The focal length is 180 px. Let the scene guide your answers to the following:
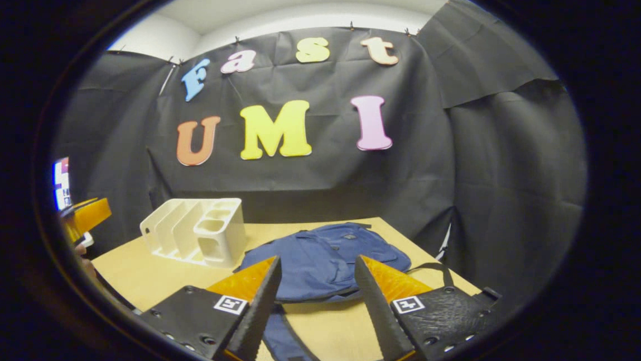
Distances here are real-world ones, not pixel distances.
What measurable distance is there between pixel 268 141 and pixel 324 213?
45.8cm

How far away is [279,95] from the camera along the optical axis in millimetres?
812

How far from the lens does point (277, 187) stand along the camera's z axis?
0.807 meters

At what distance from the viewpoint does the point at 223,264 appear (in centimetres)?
41.1

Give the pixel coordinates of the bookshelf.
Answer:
[196, 238]

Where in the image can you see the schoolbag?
(324, 264)

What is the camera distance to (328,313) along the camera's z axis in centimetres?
26.4

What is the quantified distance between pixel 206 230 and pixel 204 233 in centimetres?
8.2

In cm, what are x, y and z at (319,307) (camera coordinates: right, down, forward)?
(0.1, 28.3, 28.0)

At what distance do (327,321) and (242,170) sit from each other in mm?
778

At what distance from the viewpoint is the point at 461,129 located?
1.998 ft

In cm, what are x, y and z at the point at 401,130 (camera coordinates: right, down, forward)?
(36.9, -26.3, 75.7)

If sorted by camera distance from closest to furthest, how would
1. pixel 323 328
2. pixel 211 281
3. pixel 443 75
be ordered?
pixel 323 328, pixel 211 281, pixel 443 75

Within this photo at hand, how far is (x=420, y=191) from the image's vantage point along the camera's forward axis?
76.5cm

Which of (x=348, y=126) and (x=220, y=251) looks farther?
(x=348, y=126)

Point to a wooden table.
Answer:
(145, 275)

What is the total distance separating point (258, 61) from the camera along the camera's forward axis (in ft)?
2.652

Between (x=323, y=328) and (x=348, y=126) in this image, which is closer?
(x=323, y=328)

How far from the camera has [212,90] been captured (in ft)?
2.620

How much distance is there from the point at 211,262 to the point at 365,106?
892 mm
